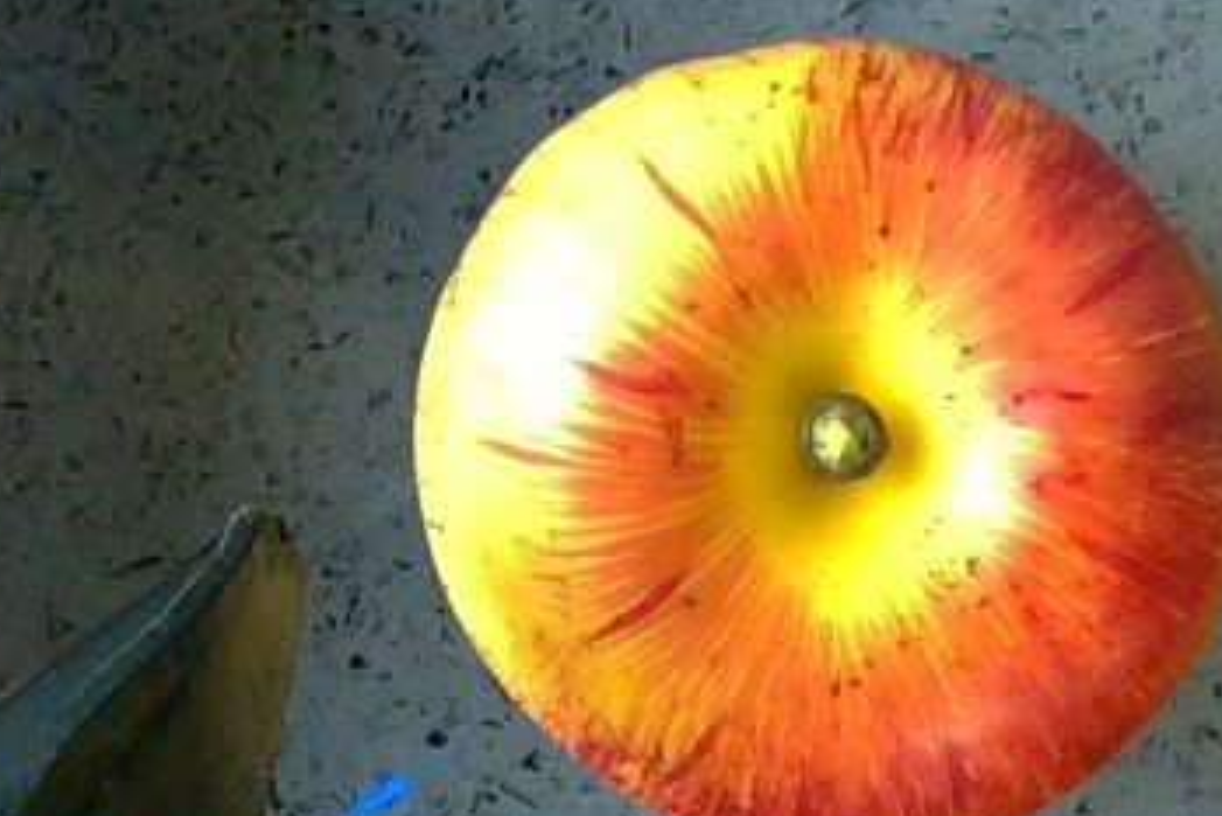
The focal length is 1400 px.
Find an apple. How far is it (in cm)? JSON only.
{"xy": [835, 425], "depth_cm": 10.9}
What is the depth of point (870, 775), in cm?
10.6
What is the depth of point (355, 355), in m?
0.170
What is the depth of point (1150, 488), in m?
0.108
